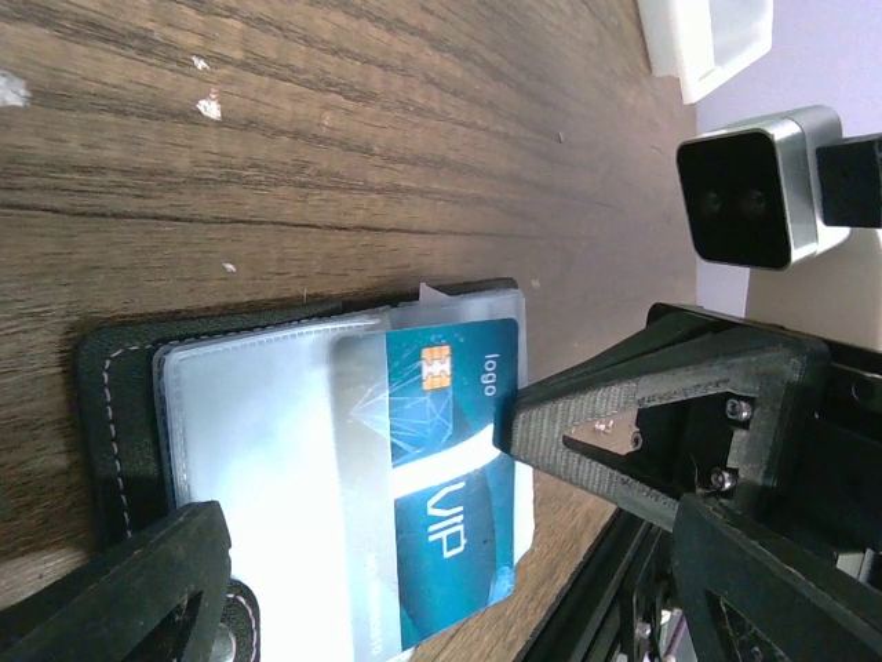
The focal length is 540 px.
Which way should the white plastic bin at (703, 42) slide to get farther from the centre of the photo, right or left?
right
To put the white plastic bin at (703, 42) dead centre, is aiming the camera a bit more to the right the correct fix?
yes
